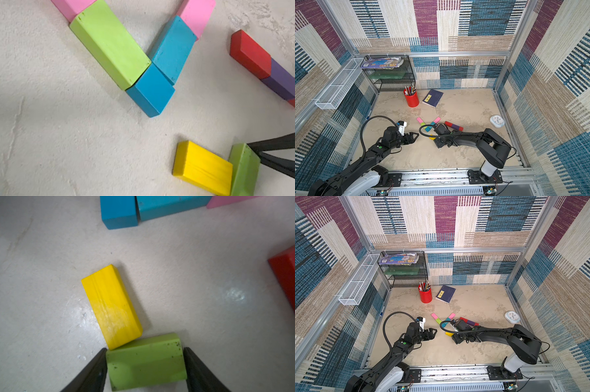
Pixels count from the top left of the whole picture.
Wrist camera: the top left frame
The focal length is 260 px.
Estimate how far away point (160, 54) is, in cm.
21.7
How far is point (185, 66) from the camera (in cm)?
24.9
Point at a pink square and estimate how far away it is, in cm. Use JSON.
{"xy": [197, 9], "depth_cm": 26.1}
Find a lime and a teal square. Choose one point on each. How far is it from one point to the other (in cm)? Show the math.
Lime: pixel (110, 43), depth ~ 18.8 cm
Teal square: pixel (150, 91), depth ~ 20.2 cm
Offset across the image ~ 4.3 cm
Depth offset = 20.2 - 18.8 = 1.4 cm
Distance = sqrt(offset across the image**2 + depth offset**2) = sqrt(4.3**2 + 1.4**2) = 4.5 cm
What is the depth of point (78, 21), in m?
0.177
